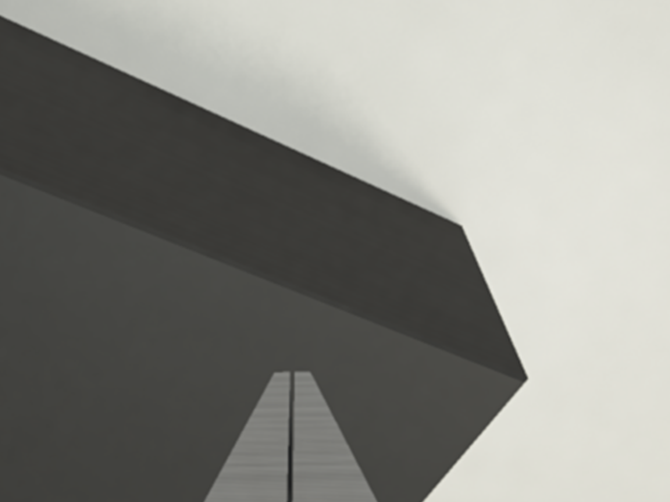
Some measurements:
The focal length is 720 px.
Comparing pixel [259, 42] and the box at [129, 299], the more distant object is pixel [259, 42].
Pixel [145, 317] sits 140mm from the camera.
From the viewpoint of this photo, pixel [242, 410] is 154mm away.
